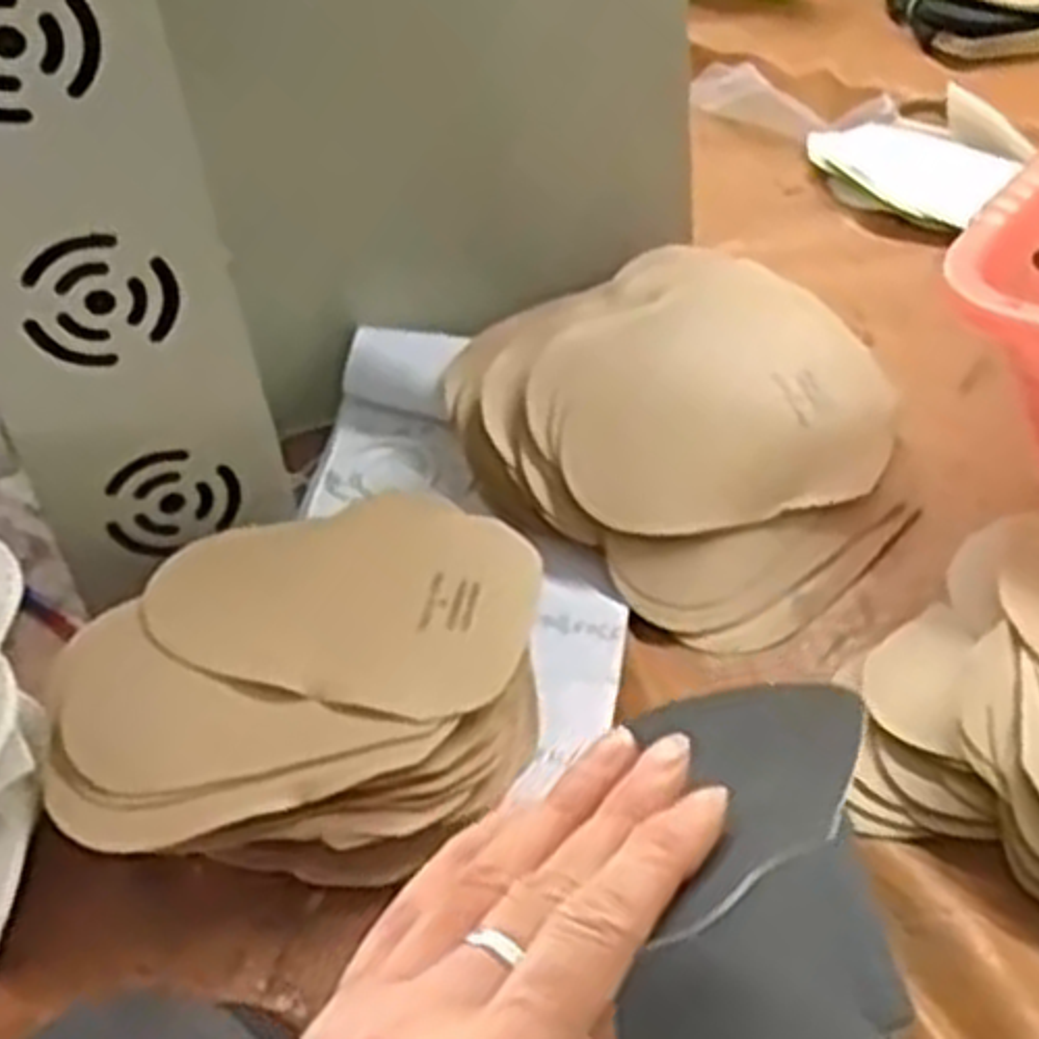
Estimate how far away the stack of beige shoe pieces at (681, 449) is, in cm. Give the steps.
Opposite edges: (519, 312), (821, 614)
Actual span ≈ 17.4 cm
Span in the image = sqrt((821 - 519)^2 + (614 - 312)^2) = 427 px
Focal length ≈ 1470 px
Distance from the camera = focal length * actual span / span in the image = 1470 * 17.4 / 427 = 59.9 cm
